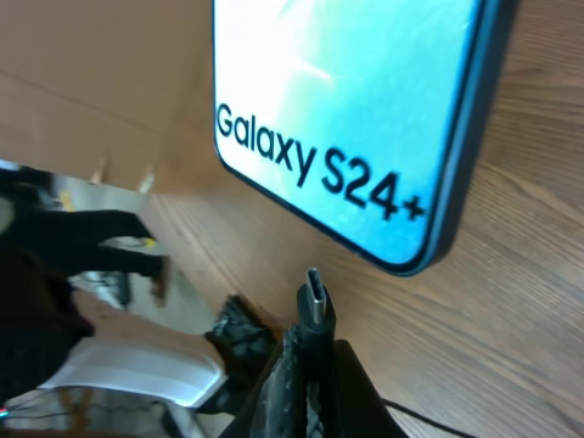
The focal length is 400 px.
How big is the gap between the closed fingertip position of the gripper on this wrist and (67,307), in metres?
0.285

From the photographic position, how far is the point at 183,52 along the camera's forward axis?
2.739 feet

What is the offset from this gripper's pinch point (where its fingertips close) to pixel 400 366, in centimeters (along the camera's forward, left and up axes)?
(37.9, -12.6, -14.7)

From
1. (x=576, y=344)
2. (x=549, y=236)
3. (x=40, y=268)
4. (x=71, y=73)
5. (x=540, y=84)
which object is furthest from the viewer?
(x=71, y=73)

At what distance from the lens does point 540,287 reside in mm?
386

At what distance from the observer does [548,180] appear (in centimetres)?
39.7

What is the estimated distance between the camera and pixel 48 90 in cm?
73.4

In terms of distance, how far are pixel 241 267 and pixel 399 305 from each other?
0.303 meters

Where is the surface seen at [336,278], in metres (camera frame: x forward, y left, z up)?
(0.556, -0.064, -0.083)

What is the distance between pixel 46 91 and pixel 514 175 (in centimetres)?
77.1

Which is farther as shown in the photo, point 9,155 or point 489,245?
point 9,155

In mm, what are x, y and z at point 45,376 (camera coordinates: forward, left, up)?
(287, 169, -109)

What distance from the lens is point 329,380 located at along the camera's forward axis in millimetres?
78

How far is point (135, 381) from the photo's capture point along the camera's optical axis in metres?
0.364

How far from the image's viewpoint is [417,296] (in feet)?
1.552

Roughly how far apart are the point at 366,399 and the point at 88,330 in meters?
0.302

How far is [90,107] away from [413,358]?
73.2cm

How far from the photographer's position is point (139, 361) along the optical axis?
35.9cm

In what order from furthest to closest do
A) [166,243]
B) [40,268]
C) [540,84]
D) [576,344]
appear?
[166,243] > [540,84] > [576,344] > [40,268]

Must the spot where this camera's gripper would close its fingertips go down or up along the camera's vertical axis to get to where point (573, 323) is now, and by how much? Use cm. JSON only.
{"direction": "down", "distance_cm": 6.8}

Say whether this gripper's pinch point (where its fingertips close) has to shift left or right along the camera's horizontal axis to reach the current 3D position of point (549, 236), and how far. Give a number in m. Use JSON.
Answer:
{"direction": "right", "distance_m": 0.260}

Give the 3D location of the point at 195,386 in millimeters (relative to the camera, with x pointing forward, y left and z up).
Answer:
(421, 100, -175)

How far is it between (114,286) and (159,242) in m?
2.175

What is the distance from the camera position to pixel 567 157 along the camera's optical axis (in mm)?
388

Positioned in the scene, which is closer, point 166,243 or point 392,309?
point 392,309

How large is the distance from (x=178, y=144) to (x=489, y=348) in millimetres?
732
